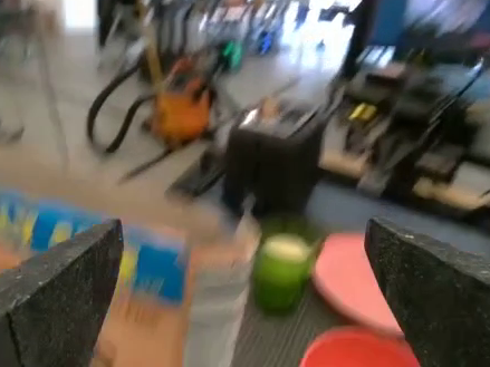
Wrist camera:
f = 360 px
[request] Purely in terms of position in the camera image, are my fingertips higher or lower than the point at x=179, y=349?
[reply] higher
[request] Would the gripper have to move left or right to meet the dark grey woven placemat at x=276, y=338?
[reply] right
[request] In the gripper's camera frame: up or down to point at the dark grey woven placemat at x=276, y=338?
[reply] down
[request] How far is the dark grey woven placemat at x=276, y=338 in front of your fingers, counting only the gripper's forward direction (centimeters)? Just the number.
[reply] 25.9
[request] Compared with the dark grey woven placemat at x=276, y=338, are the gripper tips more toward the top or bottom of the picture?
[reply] top
